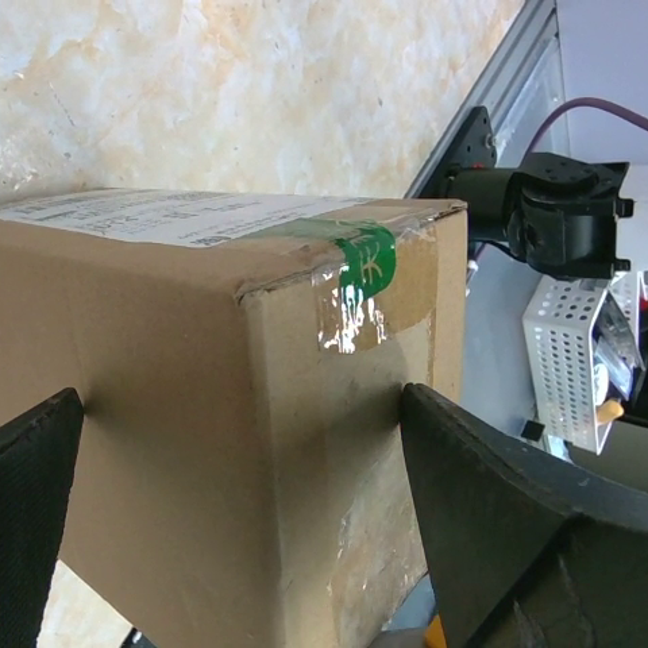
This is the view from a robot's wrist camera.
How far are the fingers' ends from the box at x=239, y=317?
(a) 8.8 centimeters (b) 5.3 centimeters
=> b
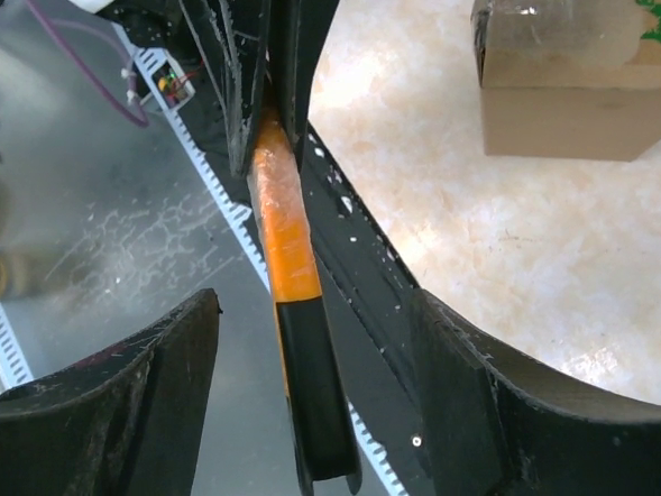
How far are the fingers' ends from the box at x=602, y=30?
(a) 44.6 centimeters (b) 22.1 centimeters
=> b
